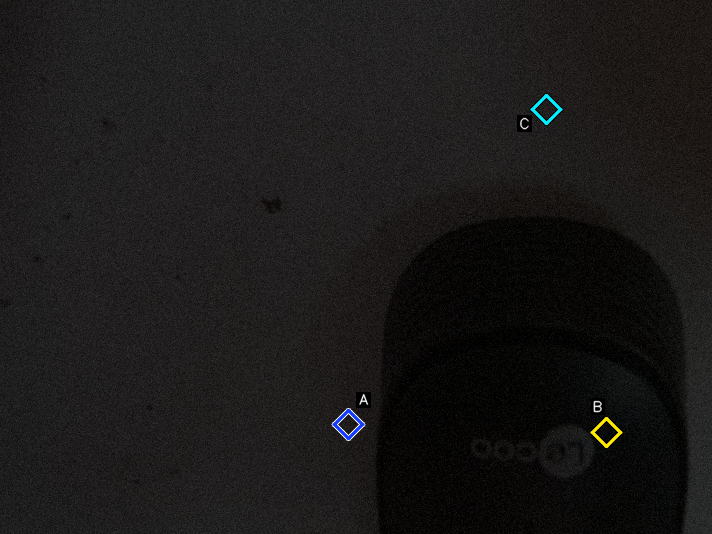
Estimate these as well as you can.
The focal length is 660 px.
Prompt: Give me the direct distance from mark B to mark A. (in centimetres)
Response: 6.2 centimetres

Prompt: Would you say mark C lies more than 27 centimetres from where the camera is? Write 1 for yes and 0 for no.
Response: 0

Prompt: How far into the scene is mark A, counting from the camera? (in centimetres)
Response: 14.8 centimetres

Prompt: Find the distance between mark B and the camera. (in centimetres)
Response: 10.3 centimetres

